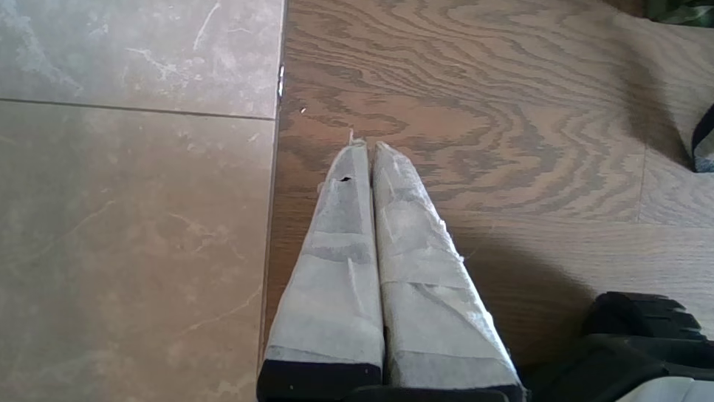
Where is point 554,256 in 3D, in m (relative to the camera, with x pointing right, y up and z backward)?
(0.238, -0.066, -0.595)

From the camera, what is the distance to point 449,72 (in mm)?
569

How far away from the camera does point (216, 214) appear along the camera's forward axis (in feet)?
1.842

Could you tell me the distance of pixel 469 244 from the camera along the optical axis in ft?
1.927

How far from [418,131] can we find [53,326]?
50.6 cm

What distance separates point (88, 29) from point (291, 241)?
13.81 inches

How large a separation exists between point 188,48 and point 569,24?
1.486 feet

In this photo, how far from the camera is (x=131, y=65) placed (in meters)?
0.542

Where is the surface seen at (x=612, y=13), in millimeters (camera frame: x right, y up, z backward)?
(301, 222, -573)

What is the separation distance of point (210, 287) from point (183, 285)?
3.2cm

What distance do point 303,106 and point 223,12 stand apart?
0.146m

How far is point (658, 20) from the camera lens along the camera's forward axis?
571 mm

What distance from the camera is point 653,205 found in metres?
0.596

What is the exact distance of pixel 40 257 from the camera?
1.824 feet

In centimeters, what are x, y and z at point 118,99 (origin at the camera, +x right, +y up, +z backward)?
(-28.5, 12.1, -54.4)

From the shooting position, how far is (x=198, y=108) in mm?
551

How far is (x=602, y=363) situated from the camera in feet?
1.305

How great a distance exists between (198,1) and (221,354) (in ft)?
1.394
